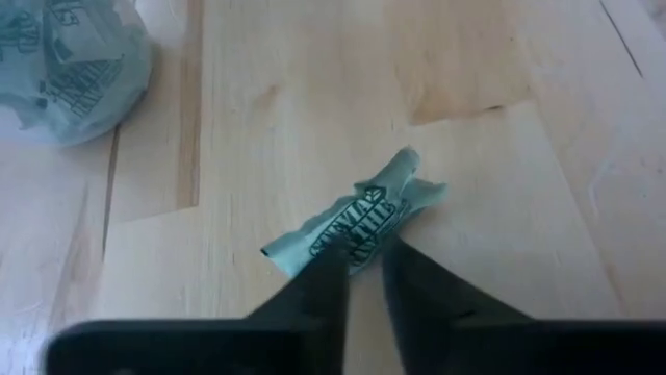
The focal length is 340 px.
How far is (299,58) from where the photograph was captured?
0.150 meters

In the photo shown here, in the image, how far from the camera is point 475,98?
12.5cm

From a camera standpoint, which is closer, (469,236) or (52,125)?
(469,236)

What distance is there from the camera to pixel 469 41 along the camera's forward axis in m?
0.134

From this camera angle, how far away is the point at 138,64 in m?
0.149

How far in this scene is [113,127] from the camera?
161 mm

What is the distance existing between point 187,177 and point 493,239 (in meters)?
0.120

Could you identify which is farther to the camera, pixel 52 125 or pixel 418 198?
pixel 52 125

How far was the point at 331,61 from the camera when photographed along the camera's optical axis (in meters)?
0.146

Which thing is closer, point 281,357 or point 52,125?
point 281,357

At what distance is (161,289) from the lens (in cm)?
12.7

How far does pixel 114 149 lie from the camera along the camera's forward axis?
157 mm

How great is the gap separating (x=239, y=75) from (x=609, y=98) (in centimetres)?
14.5

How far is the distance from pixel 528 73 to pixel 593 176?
0.044 meters

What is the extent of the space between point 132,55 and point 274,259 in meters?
0.113

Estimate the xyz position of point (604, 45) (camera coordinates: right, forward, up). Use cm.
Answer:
(9.7, 12.1, 5.3)

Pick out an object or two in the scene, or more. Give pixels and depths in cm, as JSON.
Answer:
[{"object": "crumpled green-and-white sachet", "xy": [354, 225], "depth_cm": 10.0}]

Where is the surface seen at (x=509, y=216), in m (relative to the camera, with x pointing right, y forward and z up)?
(0.056, 0.108, -0.007)
